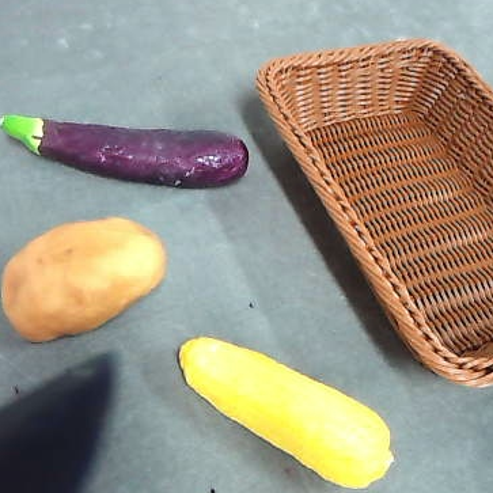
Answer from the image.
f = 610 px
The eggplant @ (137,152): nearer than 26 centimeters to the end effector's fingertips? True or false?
False.

